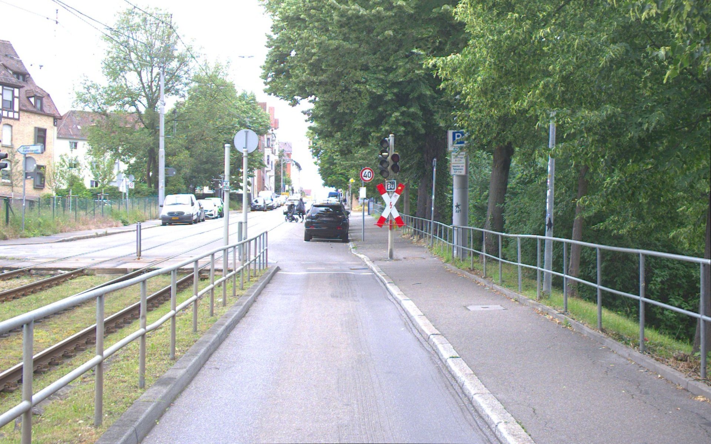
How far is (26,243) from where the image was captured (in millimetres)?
42838

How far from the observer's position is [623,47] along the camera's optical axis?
12903mm

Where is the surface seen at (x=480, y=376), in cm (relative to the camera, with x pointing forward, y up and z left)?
(1130, -141, -114)

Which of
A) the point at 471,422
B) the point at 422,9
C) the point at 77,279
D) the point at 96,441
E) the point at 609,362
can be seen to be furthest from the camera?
the point at 77,279

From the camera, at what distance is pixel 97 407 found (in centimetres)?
965

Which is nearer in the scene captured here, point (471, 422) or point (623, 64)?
point (471, 422)

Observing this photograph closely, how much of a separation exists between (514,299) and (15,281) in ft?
45.7

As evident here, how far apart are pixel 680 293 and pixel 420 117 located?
62.9 ft

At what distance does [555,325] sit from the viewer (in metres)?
15.8

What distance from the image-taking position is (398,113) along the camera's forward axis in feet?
136

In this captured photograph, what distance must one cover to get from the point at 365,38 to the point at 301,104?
19255 mm

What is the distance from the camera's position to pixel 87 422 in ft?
28.8

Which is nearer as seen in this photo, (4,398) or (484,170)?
(4,398)

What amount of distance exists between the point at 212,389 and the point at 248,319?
19.6ft

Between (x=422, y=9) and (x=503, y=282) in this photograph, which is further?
(x=422, y=9)

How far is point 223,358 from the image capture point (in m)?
12.9

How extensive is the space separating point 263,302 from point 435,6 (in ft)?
29.3

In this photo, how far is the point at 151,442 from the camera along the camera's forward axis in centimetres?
822

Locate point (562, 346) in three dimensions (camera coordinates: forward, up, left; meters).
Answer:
(13.43, -1.36, -2.21)

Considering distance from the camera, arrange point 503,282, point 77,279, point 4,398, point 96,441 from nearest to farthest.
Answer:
point 96,441 < point 4,398 < point 503,282 < point 77,279

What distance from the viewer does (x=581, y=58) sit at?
43.2 ft

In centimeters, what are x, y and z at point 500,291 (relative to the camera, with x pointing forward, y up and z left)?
(2184, -126, -254)

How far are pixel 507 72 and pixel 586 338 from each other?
10.2ft
